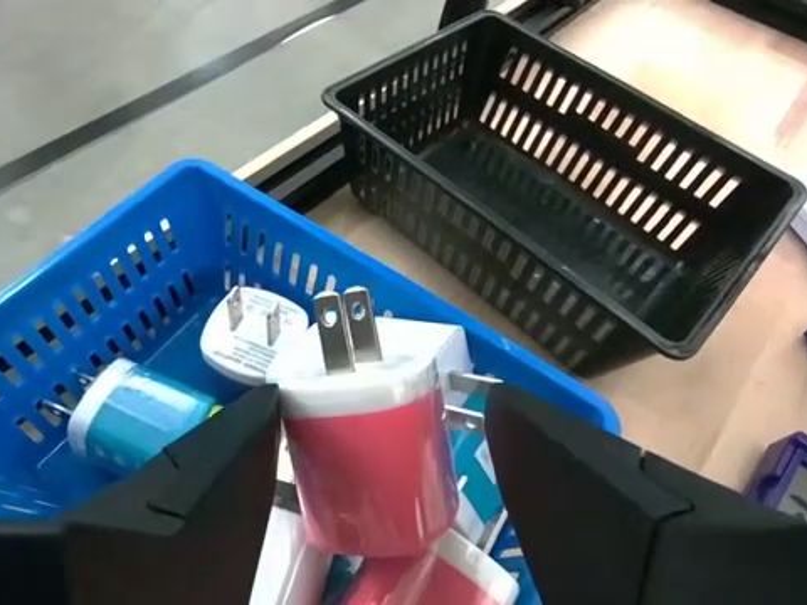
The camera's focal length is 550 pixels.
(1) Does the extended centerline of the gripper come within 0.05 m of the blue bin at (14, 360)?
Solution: no
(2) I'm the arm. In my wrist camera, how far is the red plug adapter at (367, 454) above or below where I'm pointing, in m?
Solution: down by 0.005
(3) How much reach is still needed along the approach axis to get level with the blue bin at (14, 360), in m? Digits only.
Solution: 0.038
